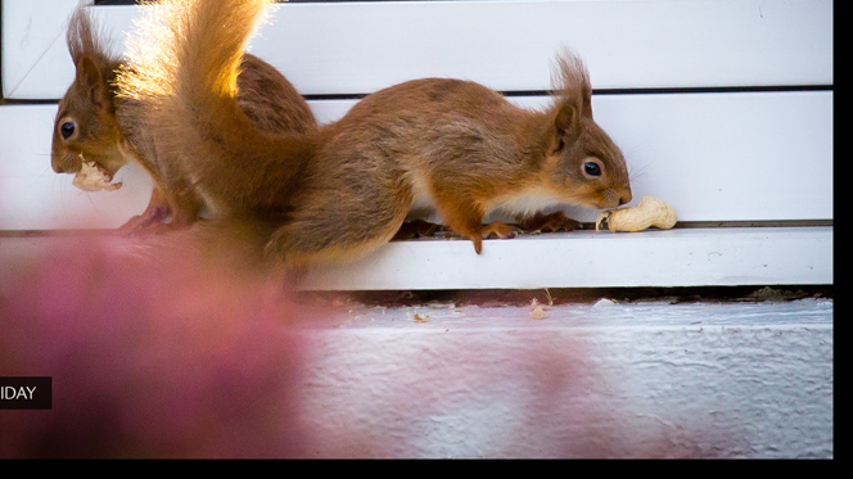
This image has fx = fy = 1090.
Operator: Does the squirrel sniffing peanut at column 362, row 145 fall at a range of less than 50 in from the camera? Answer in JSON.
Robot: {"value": true}
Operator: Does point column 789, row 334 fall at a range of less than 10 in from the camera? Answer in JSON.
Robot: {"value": false}
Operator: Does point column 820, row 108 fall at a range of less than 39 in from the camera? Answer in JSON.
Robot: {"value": true}
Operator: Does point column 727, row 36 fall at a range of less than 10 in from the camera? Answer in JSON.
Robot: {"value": false}
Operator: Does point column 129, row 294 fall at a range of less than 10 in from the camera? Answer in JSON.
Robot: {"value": false}
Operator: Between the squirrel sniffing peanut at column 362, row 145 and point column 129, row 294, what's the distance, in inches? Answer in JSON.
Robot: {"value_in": 5.8}
